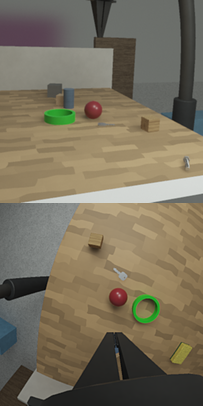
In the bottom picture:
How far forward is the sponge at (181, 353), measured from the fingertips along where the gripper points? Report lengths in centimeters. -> 21.8
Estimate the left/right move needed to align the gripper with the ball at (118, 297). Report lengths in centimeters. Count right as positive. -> 2.4
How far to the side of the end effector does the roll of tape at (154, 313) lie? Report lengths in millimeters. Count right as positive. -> 155
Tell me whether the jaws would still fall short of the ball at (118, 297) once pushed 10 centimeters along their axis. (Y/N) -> Y
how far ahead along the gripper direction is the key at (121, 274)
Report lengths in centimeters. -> 24.2
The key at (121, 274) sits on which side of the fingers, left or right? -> right
